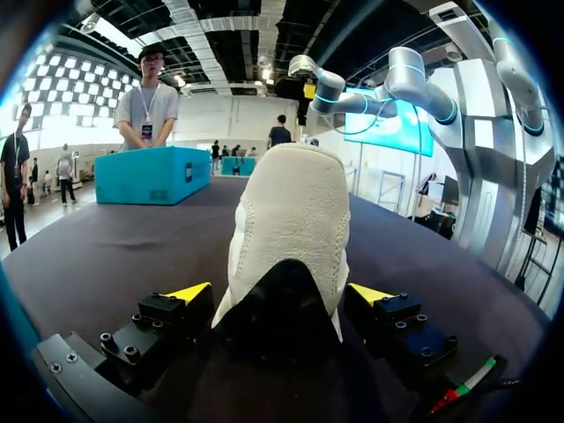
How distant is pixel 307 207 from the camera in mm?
70

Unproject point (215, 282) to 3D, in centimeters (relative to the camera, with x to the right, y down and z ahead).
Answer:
(-6.2, 6.4, 16.3)

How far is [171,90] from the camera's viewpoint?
3.038ft

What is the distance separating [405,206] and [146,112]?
12.291 ft

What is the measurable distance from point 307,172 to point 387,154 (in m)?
3.712

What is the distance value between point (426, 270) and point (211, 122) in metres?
7.495

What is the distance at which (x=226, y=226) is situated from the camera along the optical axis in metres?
0.304

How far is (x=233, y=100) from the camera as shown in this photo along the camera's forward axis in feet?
19.791

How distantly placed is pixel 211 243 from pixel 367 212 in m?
0.424

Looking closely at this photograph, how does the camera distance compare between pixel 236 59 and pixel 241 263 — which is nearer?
pixel 241 263

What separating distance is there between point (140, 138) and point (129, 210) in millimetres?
825

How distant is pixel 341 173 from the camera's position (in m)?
0.076

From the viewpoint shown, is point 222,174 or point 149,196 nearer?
point 149,196

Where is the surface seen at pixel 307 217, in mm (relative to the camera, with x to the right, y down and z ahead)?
(10, 1, 70)

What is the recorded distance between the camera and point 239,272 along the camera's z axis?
0.077 m

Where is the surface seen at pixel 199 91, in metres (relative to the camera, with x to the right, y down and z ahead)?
(-3.197, -4.902, 5.629)

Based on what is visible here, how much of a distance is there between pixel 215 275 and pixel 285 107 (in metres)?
7.631

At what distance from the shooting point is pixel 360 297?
0.085 metres

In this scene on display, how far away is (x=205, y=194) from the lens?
0.535 meters

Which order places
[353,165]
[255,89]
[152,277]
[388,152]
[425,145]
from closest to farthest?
[152,277] → [425,145] → [388,152] → [353,165] → [255,89]

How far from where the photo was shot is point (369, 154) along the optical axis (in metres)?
3.359

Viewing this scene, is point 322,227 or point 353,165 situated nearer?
point 322,227

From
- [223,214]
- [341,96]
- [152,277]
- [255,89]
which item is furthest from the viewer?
[255,89]
